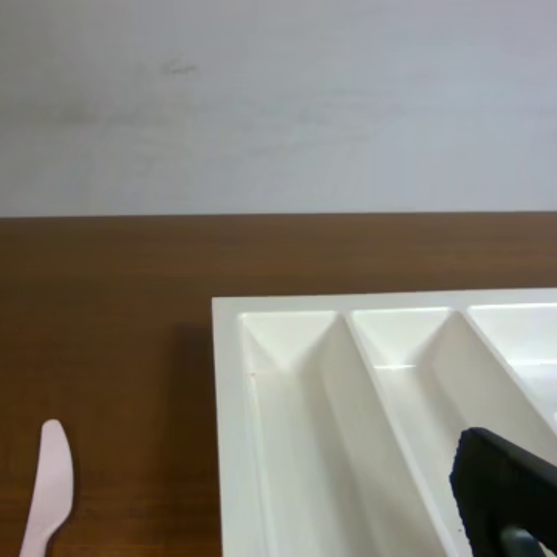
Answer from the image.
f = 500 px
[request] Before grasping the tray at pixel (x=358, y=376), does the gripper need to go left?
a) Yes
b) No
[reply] b) No
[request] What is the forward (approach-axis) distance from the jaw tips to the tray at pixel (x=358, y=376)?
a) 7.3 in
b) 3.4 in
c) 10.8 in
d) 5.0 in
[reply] a) 7.3 in
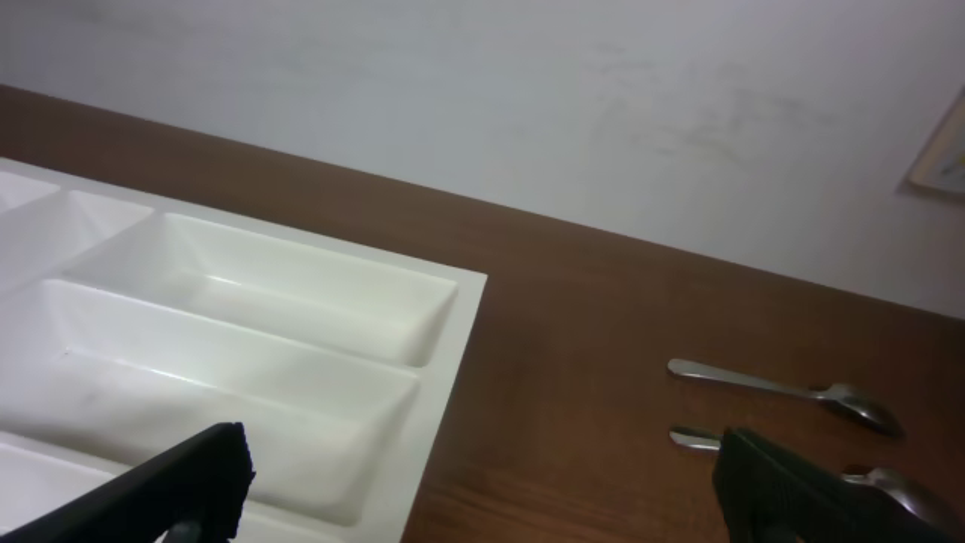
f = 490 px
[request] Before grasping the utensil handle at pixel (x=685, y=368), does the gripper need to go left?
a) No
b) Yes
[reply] a) No
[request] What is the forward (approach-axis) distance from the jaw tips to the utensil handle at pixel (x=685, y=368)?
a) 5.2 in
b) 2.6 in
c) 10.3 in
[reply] c) 10.3 in
